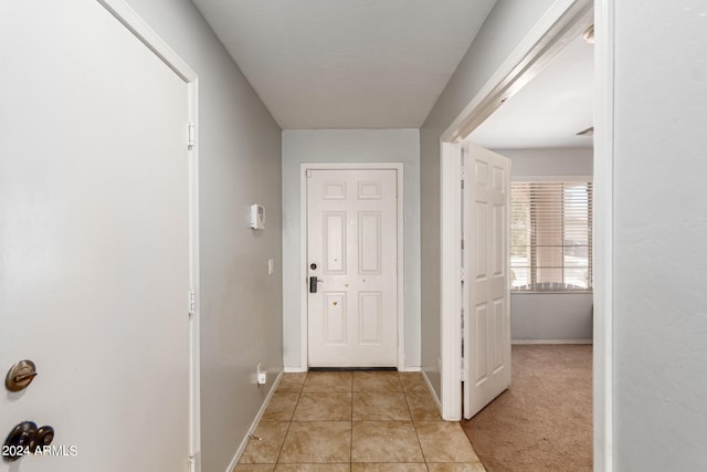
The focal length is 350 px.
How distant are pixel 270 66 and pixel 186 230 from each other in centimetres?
126

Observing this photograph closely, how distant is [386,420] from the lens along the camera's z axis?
8.25 ft

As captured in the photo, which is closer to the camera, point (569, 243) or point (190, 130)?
point (190, 130)

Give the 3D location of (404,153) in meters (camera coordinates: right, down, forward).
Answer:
(0.51, -0.82, 3.44)

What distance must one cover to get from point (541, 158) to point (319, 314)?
328 centimetres

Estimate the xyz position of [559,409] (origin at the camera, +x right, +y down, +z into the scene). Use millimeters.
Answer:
(1594, 1342, 2686)

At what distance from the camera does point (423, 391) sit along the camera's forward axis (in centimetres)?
298

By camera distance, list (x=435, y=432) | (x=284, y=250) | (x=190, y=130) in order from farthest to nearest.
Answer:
(x=284, y=250)
(x=435, y=432)
(x=190, y=130)

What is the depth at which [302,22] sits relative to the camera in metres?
1.72

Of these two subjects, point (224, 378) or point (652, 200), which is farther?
point (224, 378)

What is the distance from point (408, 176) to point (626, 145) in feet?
8.62

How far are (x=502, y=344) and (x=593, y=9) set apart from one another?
2509 mm

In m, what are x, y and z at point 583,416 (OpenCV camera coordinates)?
(1.72, 1.34, 2.59)

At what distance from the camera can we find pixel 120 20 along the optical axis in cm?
108

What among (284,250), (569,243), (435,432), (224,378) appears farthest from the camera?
(569,243)

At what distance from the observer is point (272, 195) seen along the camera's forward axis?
303 cm

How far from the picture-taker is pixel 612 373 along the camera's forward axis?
88 centimetres

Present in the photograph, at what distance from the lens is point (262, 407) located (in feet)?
8.63

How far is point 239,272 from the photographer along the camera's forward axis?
2.15 metres

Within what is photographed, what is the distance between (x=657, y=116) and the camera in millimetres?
739

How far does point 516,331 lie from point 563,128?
2.40 meters

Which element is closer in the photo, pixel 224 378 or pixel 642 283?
pixel 642 283

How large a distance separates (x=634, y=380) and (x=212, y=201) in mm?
1741
